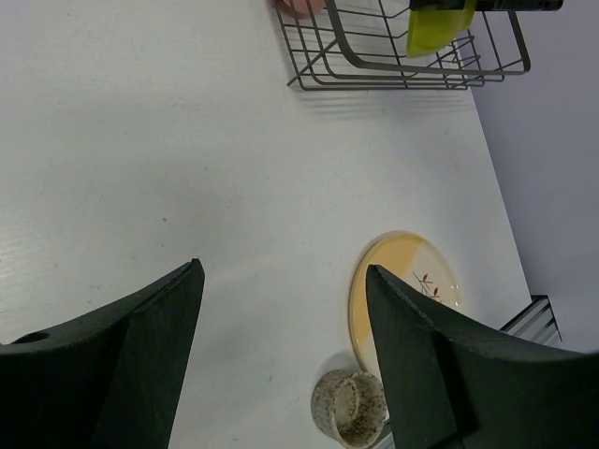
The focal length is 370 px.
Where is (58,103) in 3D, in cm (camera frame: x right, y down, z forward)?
(-19.1, -9.9, 28.9)

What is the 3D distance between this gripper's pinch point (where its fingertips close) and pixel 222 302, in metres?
0.206

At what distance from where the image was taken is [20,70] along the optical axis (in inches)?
10.96

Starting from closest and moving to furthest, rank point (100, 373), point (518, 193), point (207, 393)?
1. point (100, 373)
2. point (207, 393)
3. point (518, 193)

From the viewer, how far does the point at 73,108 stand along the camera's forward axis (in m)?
0.294

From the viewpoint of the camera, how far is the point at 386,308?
0.115 metres

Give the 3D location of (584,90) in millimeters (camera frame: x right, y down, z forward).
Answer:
(459, -219, 581)

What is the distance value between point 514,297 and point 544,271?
0.113 m

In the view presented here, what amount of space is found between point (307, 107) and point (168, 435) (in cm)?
38.8

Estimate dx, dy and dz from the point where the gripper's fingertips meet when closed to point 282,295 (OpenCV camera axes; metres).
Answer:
(-0.010, 0.052, 0.225)

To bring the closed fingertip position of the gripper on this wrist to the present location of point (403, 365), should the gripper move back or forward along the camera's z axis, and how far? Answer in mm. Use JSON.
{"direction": "back", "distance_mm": 52}

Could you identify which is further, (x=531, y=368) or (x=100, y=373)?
(x=100, y=373)

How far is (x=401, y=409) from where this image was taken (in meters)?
0.099

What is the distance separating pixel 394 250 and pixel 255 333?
0.708 feet

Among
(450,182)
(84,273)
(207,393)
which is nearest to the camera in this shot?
(84,273)

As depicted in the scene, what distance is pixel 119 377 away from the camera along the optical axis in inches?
3.21

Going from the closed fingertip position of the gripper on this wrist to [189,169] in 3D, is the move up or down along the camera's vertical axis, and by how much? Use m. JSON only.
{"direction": "up", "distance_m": 0.071}

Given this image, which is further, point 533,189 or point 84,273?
point 533,189

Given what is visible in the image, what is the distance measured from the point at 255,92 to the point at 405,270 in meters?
0.288

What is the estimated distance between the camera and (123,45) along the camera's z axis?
0.325 meters

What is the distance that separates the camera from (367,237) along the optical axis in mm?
456

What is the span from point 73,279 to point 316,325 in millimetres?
233

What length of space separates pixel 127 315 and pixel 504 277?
67.1 centimetres

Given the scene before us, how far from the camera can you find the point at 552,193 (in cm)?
64.8

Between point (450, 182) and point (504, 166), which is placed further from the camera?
point (504, 166)

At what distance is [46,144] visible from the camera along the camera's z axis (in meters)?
0.280

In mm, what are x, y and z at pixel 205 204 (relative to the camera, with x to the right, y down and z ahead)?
(-87, -21, 344)
